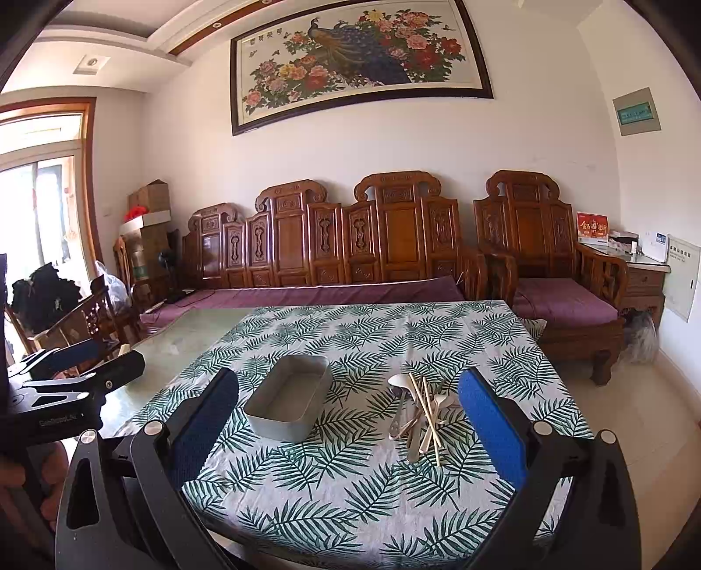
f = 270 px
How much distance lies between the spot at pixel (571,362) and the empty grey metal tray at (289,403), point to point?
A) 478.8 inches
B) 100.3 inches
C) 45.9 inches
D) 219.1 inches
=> C) 45.9 inches
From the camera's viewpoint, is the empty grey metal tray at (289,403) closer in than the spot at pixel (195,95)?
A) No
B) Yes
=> B) Yes
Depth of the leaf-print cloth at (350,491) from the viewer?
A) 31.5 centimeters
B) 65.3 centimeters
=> A) 31.5 centimeters
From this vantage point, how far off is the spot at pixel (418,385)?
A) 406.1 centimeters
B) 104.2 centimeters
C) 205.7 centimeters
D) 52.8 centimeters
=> D) 52.8 centimeters
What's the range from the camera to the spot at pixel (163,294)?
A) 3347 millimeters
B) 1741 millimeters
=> B) 1741 millimeters
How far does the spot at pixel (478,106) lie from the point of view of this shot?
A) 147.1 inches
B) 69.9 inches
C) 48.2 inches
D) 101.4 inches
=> C) 48.2 inches
